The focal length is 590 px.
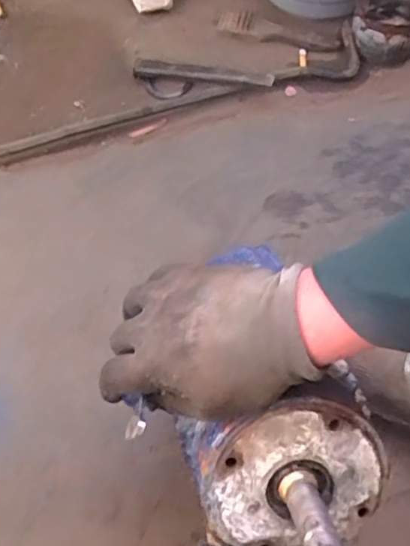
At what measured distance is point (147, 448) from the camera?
25.31 inches

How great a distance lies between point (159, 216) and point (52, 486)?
1.104 feet

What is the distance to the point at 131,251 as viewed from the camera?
0.731m

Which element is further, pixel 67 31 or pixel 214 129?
pixel 67 31

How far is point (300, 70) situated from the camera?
33.39 inches

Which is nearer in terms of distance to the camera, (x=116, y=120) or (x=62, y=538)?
(x=62, y=538)

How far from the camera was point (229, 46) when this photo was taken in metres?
0.869

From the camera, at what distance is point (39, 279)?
2.400ft

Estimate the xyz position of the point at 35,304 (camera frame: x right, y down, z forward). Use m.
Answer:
(-0.207, 0.038, 0.717)

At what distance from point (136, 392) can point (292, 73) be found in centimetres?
60.1

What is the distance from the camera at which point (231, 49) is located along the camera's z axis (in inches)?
34.23

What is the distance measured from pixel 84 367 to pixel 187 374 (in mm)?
311

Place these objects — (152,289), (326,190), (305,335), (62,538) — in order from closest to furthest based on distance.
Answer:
(305,335) → (152,289) → (62,538) → (326,190)

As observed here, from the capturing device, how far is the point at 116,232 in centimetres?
74.2

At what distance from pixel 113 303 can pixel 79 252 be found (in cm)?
8.7

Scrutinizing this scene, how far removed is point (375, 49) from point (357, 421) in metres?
0.616

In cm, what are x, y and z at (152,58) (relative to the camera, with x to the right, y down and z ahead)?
(-8.1, -33.0, 87.8)

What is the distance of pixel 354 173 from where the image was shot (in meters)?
0.789

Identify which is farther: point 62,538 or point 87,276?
point 87,276

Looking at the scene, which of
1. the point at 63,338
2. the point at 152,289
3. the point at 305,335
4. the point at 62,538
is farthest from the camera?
the point at 63,338

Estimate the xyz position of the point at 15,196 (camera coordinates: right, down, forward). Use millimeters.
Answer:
(-255, -103, 775)

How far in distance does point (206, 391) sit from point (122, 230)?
15.33 inches

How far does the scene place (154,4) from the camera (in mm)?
887
